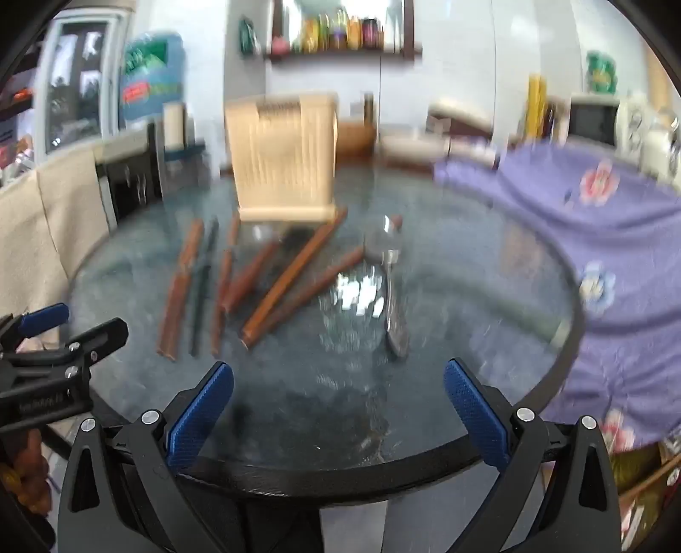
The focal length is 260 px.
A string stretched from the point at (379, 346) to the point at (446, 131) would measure 96.4 centimeters.
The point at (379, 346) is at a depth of 15.0 centimeters.
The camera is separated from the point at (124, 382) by 11.2 centimeters.
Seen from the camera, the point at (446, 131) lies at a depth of 79.2 centimeters.
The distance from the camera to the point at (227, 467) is 8.0 centimeters.
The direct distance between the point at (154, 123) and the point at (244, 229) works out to 78.1 centimeters.
